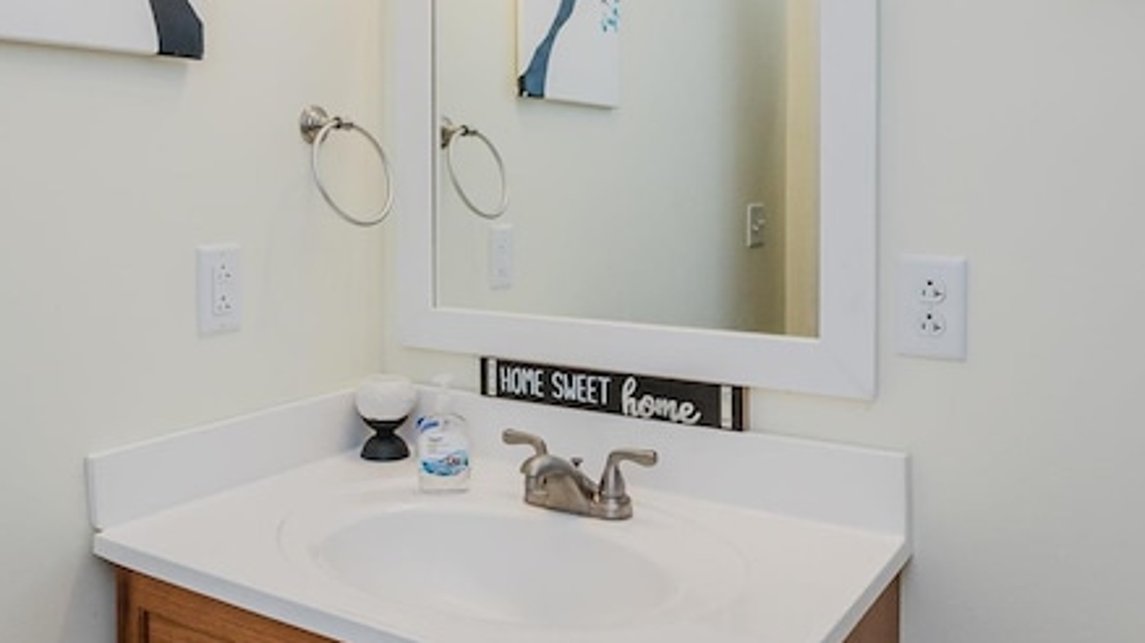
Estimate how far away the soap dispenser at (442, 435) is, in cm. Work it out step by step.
Opposite edges: (442, 376), (442, 492)
Physical size ≈ 16.2 cm
Apparent size = 492 − 376 = 116 px
Focal length ≈ 1070 px
Distance = focal length × physical size / apparent size = 1070 × 16.2 / 116 = 149.4 cm
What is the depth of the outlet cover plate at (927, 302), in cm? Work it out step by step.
Opposite edges: (934, 256), (934, 360)
Physical size ≈ 12.2 cm
Apparent size = 360 − 256 = 104 px
Distance = focal length × physical size / apparent size = 1070 × 12.2 / 104 = 125.5 cm
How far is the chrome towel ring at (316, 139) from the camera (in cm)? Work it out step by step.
Opposite edges: (323, 107), (358, 228)
Physical size ≈ 19.4 cm
Apparent size = √((358 − 323)² + (228 − 107)²) = 126 px
Distance = focal length × physical size / apparent size = 1070 × 19.4 / 126 = 164.7 cm
